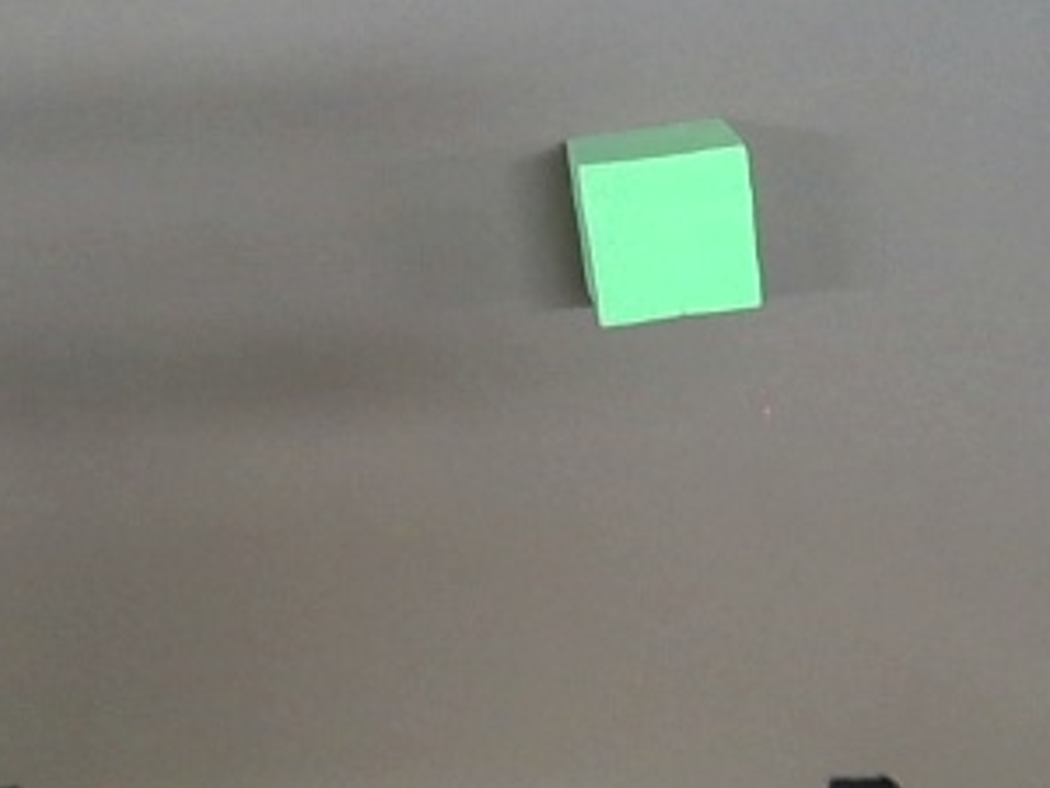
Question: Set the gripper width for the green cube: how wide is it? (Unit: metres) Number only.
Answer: 0.061

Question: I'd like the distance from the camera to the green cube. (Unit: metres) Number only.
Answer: 0.478

